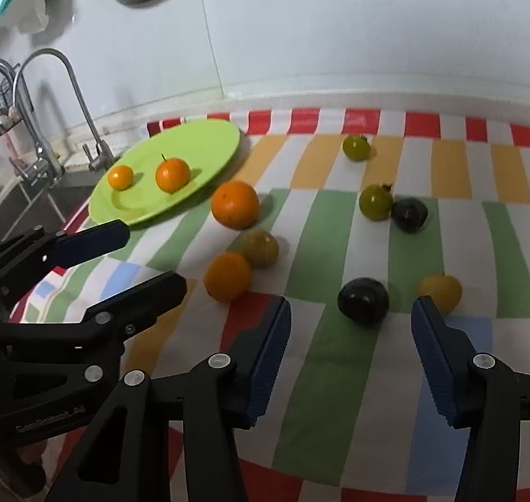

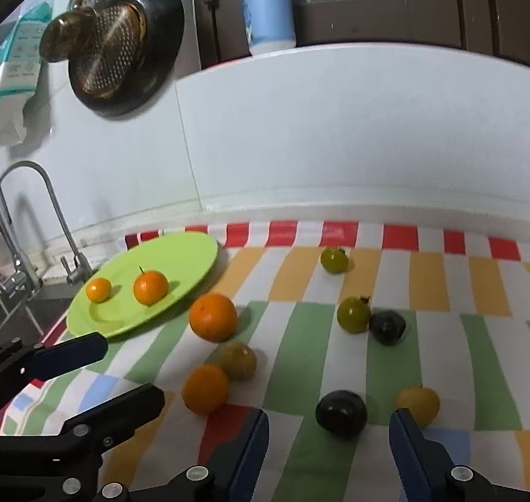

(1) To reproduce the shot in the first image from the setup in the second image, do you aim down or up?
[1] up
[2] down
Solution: 2
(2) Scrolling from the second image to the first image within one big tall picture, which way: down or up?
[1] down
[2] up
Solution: 1
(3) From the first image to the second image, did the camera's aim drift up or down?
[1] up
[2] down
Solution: 1
